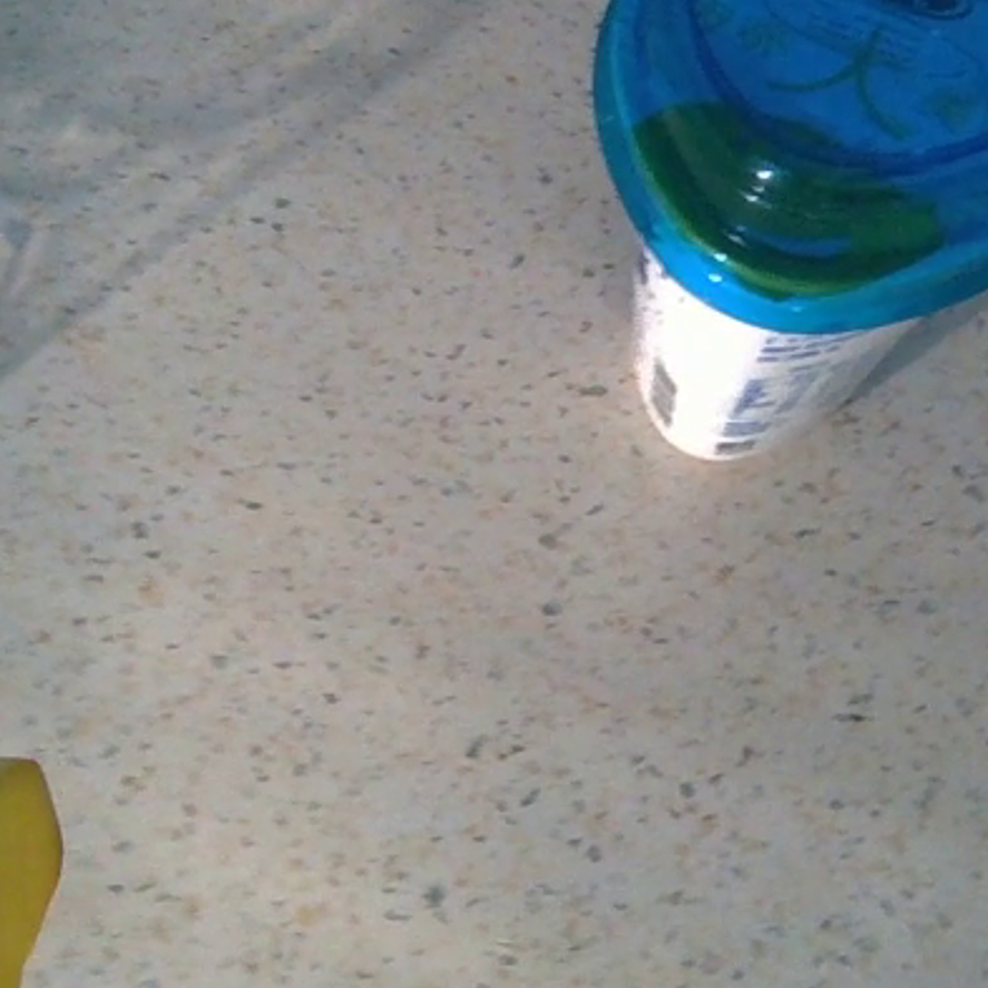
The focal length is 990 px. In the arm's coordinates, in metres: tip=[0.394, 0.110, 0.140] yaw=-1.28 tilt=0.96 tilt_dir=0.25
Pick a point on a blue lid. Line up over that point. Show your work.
Blue lid: at (861, 94)
Where the gripper would land: (506, 904)
Error right in the image ≈ 0.061 m
Error up in the image ≈ 0.128 m
Image right, in the arm's axes = (cos(yaw), sin(yaw)) = (cos(-1.28), sin(-1.28)) = (0.287, -0.958)
Image up, in the arm's axes = (-sin(yaw), cos(yaw)) = (0.958, 0.287)
Move = error right * image right + error up * image up = 0.061 * (0.287, -0.958) + 0.128 * (0.958, 0.287) = (0.140, -0.022) m
Target = tip + move = (0.394, 0.110) + (0.140, -0.022) = (0.534, 0.088) m
Distance to move = sqrt(0.140^2 + (-0.022)^2) = 0.142 m
Lined up before moving (within 0.02 m)? 0.142 >= 0.02, so no
